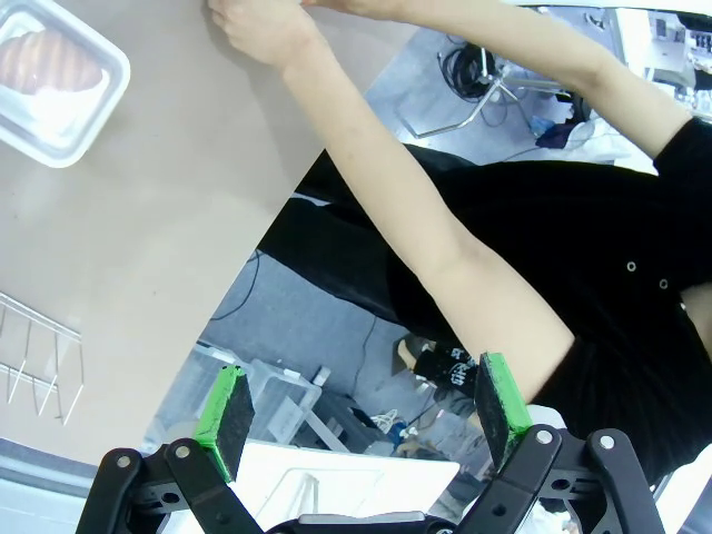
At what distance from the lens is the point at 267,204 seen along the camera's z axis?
1.796 ft

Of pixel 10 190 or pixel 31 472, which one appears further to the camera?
pixel 31 472

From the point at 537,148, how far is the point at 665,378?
2830 mm

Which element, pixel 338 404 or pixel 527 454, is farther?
pixel 338 404

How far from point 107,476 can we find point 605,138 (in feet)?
9.429

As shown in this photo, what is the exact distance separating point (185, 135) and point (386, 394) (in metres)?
2.375

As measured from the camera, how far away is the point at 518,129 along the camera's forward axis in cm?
256.5

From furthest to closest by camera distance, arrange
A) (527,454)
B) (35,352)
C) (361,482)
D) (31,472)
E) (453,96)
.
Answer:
(453,96) → (31,472) → (361,482) → (35,352) → (527,454)

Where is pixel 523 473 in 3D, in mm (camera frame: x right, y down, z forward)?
(35, 42, 74)

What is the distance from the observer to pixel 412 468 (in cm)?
120.9

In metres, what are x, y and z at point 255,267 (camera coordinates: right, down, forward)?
(-0.418, -0.031, 1.645)

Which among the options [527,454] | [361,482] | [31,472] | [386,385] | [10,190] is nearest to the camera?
[527,454]

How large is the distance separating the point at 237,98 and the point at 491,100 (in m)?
2.212

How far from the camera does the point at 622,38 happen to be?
144.8 cm

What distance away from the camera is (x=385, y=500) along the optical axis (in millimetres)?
1167

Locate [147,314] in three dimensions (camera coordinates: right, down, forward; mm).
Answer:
(-275, 51, 483)

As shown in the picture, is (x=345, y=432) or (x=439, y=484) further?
(x=345, y=432)

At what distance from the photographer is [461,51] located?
1934mm

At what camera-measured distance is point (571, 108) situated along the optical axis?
2.533 meters

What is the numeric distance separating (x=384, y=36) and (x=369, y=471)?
3.367 ft

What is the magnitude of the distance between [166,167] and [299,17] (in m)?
0.231

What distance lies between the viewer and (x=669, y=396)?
28.4 centimetres

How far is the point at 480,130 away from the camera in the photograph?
2.283 metres
